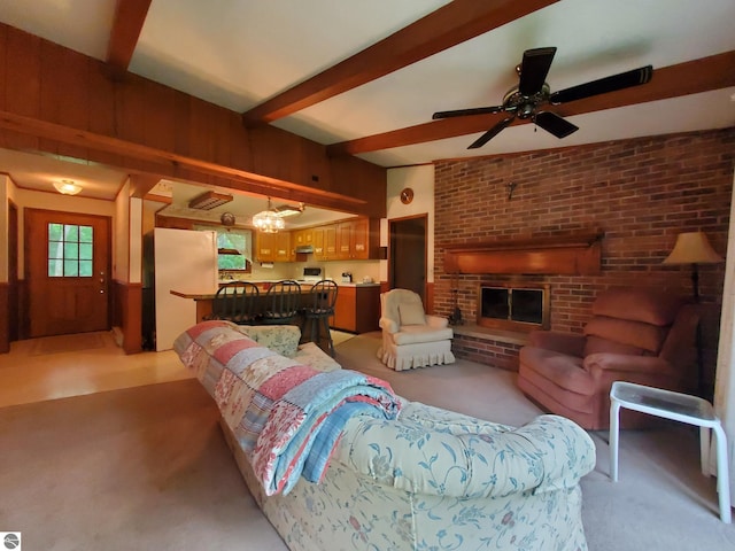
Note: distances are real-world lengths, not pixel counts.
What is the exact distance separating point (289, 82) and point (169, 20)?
87 cm

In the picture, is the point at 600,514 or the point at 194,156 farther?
the point at 194,156

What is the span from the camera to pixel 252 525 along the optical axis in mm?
1460

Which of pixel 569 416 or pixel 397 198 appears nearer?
pixel 569 416

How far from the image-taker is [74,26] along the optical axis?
205cm

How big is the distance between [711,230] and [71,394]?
19.5ft

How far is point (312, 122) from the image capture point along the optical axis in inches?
134

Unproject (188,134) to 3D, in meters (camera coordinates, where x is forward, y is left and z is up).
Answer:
(2.91, 1.68, 1.32)

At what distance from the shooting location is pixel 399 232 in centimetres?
568

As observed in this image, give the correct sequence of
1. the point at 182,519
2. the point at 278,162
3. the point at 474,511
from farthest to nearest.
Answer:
the point at 278,162
the point at 182,519
the point at 474,511

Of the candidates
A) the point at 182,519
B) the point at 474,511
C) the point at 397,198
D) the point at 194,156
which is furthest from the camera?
the point at 397,198

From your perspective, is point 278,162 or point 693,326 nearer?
point 693,326

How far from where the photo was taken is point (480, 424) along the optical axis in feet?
4.26

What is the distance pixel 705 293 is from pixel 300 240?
21.5ft

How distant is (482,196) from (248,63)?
123 inches

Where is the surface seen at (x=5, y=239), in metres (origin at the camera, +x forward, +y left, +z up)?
(4.08, 4.78, 0.48)

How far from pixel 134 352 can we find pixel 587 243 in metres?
5.73

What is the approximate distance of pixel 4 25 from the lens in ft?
6.68

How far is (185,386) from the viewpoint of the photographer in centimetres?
311

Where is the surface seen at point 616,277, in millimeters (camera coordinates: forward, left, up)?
(3162, -2545, -18)

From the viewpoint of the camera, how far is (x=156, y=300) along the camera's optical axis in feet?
14.2

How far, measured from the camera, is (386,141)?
3.61 metres

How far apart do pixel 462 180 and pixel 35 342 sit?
22.5ft
